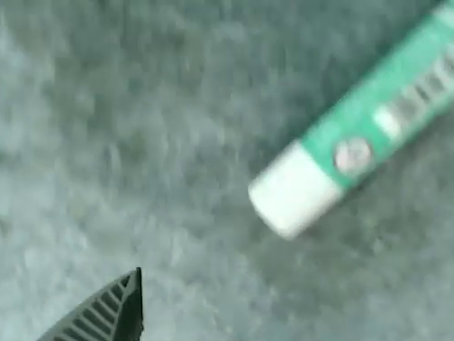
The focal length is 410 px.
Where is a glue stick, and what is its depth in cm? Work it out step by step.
Location: (365, 135)
Edge pixels: (346, 93), (398, 148)
Size in the image = √((398 − 346)² + (148 − 93)²) = 76 px
Physical size ≈ 2.2 cm
Depth = focal length × physical size ÷ size in the image = 410 × 2.2 ÷ 76 = 11.9 cm
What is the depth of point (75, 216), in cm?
14.1
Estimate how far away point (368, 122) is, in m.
0.115
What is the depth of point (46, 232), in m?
0.143
